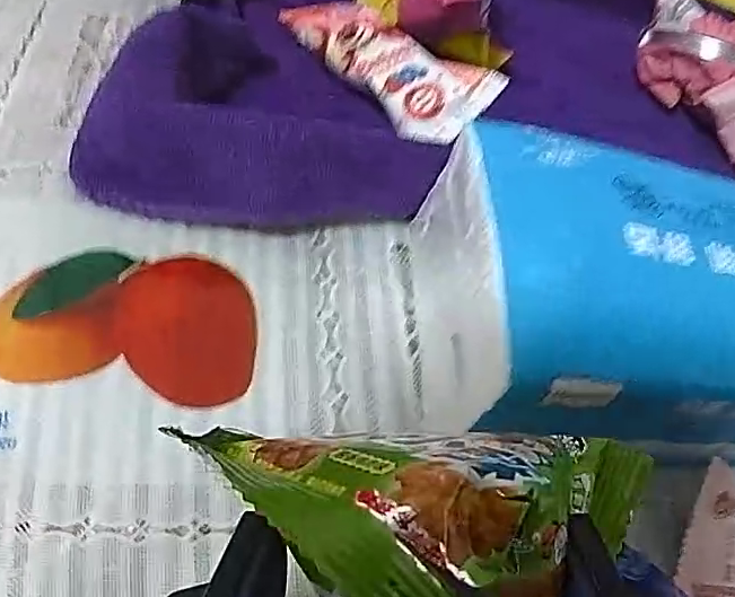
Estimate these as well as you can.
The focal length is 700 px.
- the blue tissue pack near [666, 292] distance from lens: 16.5 centimeters
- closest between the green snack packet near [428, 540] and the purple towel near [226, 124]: The green snack packet
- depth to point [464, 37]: 28.8 centimeters
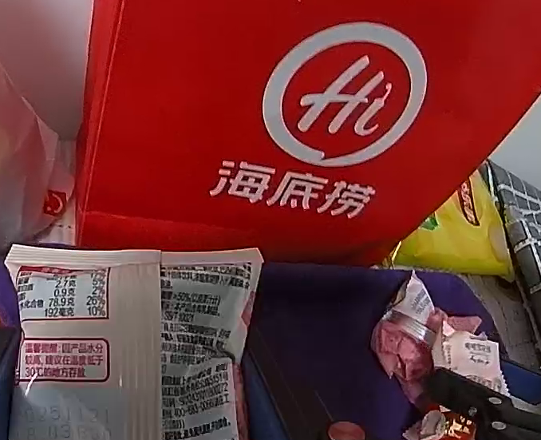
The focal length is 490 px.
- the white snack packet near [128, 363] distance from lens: 9.8 centimeters
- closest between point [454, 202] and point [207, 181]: Point [207, 181]
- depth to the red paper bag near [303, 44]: 19.5 centimeters
